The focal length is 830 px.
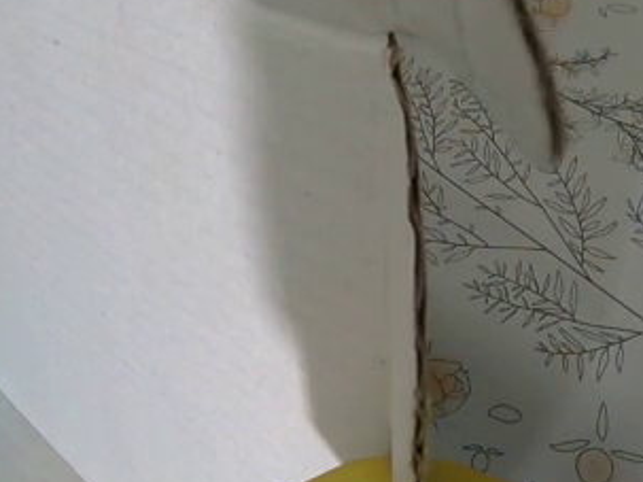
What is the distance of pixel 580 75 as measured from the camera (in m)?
0.254

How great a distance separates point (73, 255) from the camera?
14.6 cm

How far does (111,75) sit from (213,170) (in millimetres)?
20

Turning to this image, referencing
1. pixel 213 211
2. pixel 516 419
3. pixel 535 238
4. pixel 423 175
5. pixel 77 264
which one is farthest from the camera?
pixel 423 175

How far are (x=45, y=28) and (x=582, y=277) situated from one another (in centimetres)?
16.3

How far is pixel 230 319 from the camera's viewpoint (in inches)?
4.22

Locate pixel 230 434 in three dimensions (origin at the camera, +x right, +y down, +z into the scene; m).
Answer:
(-0.013, 0.028, 0.127)

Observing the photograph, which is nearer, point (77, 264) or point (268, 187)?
point (268, 187)

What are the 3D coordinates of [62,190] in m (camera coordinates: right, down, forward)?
(-0.041, -0.008, 0.135)

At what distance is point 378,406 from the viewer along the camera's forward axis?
8.7 centimetres

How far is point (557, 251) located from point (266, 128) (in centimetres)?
16.8

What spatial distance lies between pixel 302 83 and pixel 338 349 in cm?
3.0

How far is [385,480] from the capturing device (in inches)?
3.37

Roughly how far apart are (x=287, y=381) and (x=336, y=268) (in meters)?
0.025

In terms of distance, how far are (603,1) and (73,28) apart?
0.209 metres

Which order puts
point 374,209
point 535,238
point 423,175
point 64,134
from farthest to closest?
point 423,175 > point 535,238 > point 64,134 > point 374,209

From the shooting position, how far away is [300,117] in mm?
75

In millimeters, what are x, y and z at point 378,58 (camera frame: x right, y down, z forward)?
(4, -14, 63)

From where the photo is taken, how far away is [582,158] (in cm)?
24.1

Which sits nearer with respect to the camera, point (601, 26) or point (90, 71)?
point (90, 71)

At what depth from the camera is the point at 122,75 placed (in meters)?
0.100

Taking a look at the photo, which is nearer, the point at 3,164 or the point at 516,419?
the point at 3,164

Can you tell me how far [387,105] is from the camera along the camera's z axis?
2.58 inches
